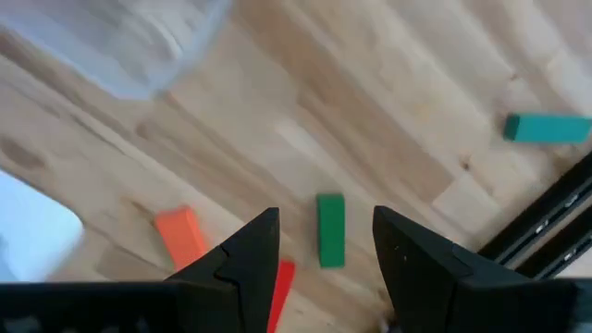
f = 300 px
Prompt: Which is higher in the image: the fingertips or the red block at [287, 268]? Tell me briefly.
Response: The fingertips are higher in the image.

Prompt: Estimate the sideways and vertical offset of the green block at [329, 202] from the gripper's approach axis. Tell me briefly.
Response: Shift 1.6 cm to the right and 7.3 cm down.

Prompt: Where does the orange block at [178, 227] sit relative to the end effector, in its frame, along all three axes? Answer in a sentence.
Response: My fingers reach the orange block at [178, 227] once I move 12.0 cm to the left, 8.7 cm down and 13.4 cm forward.

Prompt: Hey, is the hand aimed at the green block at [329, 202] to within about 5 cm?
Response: No.

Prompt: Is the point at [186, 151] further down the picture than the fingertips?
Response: No.

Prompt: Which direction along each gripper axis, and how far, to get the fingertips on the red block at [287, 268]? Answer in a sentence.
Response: In the end effector's own frame, reaching the red block at [287, 268] takes a move of 2.5 cm to the left, 14.7 cm down and 15.3 cm forward.

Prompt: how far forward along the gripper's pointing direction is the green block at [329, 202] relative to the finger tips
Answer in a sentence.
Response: In the pointing direction, the distance still to close between the jaws and the green block at [329, 202] is 15.6 cm.

